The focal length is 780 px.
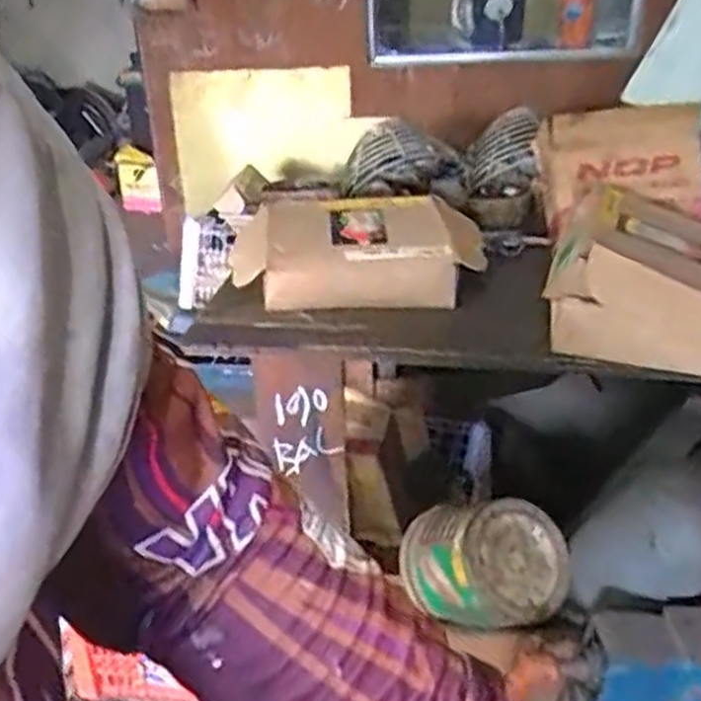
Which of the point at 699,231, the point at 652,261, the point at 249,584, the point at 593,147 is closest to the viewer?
the point at 249,584

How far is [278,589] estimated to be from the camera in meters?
0.354

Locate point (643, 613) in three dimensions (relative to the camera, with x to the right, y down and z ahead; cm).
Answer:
(37.6, 33.9, 108.9)

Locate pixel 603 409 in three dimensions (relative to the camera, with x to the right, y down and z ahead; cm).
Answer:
(50.6, 11.5, 165.4)

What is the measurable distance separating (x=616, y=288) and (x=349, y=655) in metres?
0.650

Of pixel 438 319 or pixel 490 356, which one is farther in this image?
pixel 438 319

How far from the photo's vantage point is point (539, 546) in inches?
48.08

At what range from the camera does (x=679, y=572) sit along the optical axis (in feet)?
3.640

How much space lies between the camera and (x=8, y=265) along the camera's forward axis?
0.193 m

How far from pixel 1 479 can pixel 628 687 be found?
108.4 centimetres

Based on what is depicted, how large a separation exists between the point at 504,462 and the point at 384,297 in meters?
0.859

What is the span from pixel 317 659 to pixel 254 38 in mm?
1714

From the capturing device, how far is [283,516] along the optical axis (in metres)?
0.363

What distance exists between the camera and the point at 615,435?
65.12 inches

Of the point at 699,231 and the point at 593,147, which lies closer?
the point at 699,231

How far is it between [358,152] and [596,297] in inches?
27.43

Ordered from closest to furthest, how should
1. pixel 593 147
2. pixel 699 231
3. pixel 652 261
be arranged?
pixel 652 261 < pixel 699 231 < pixel 593 147

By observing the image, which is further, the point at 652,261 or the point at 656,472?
the point at 656,472

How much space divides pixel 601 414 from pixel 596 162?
0.627 metres

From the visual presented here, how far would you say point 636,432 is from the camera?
1.625m

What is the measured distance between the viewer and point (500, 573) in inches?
46.54

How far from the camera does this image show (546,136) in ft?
4.007

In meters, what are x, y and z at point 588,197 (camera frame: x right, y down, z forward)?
(0.339, -0.221, 1.150)
